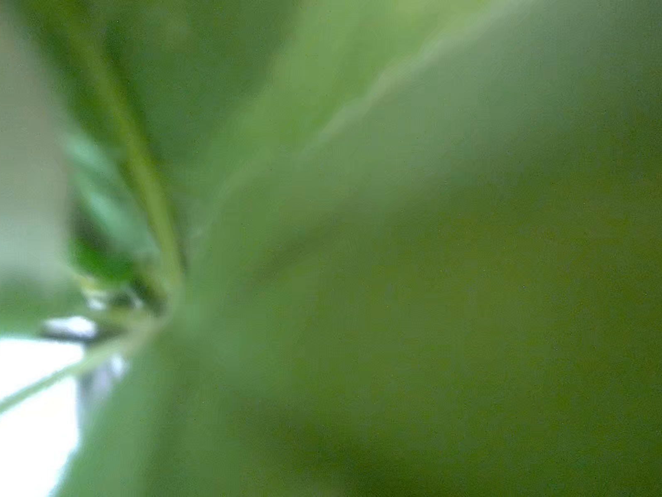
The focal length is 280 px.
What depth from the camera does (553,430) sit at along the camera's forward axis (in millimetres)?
60

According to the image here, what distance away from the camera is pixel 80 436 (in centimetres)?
8.3

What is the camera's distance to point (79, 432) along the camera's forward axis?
8.4 cm

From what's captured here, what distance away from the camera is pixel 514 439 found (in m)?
0.062

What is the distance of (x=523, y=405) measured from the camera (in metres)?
0.064

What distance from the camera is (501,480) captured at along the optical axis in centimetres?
6.0

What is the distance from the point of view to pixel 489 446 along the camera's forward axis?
0.064m

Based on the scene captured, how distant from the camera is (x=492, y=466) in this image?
0.062 m
